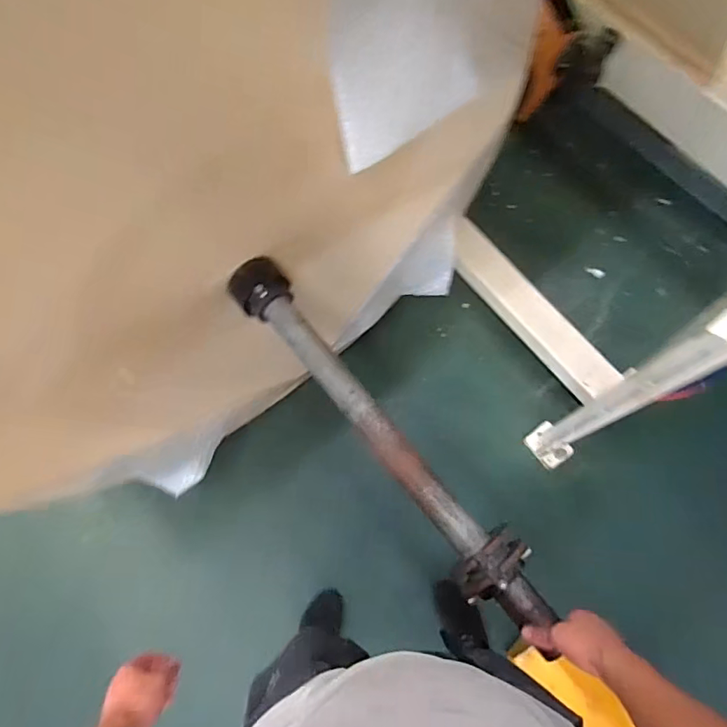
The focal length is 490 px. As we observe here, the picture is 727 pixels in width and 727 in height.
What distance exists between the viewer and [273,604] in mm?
1487

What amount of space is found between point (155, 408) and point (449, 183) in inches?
33.88

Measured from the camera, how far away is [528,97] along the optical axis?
6.574ft

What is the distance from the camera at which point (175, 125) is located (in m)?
0.737

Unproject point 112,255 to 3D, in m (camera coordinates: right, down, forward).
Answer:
(-0.381, -0.164, 0.749)

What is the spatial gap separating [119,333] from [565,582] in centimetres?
157.5

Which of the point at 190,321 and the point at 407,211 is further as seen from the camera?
the point at 407,211

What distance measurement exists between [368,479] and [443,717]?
3.718ft

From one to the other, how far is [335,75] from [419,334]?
3.427 ft

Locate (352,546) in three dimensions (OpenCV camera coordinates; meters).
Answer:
(-0.032, 0.535, 1.443)

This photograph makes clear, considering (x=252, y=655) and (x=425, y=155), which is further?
(x=252, y=655)

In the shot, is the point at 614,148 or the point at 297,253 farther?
the point at 614,148

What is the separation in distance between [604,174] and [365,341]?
1.237 meters

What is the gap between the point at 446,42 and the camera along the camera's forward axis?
746 millimetres

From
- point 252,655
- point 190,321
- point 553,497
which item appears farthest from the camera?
point 553,497

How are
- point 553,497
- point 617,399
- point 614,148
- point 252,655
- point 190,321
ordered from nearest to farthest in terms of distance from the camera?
point 190,321
point 617,399
point 252,655
point 553,497
point 614,148

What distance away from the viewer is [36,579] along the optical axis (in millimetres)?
1485

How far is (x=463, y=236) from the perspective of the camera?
154.1 cm

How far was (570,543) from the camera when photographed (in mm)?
1650

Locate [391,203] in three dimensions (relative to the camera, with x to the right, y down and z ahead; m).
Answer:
(0.064, -0.362, 1.117)

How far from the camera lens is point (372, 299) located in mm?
1401

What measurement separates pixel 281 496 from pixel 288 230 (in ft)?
2.874

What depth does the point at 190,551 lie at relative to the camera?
1.537 m
